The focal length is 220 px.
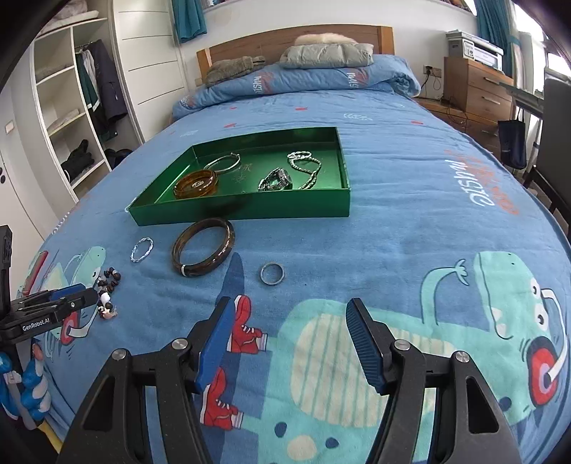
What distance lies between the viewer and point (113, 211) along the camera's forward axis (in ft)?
1.123

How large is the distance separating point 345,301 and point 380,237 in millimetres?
78

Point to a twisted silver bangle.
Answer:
[142, 250]

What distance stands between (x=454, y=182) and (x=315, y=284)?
0.268 meters

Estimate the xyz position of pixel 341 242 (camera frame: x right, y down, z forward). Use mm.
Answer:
(48, -1, 203)

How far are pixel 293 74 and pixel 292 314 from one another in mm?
1303

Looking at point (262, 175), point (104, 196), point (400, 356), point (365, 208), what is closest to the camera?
point (400, 356)

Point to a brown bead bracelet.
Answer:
(107,286)

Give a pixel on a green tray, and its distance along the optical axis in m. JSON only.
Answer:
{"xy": [250, 211], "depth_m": 0.235}

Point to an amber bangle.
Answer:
(195, 184)

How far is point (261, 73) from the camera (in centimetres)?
102.3

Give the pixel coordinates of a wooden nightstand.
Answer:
(478,89)

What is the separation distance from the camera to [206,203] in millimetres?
234

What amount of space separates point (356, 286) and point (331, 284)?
0.021 metres

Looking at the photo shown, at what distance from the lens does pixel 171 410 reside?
1.63 inches

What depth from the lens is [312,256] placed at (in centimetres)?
19.6

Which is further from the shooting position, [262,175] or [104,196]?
[104,196]

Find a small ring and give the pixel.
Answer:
[272,274]

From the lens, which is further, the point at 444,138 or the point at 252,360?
the point at 444,138

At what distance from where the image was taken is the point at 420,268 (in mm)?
168

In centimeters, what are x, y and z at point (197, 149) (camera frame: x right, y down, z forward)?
(-19.7, -19.9, 40.5)

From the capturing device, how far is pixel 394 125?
0.468 meters

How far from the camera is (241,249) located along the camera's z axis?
8.35 inches
